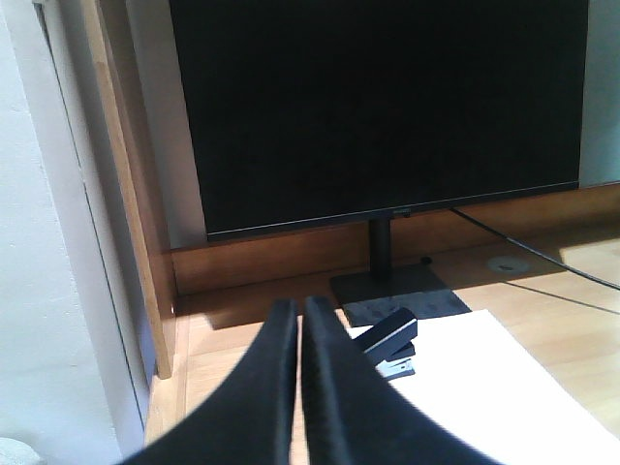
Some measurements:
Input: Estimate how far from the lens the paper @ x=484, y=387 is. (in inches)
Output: 20.6 in
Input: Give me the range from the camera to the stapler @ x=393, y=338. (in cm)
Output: 53.3 cm
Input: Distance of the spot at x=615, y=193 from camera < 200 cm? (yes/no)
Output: Yes
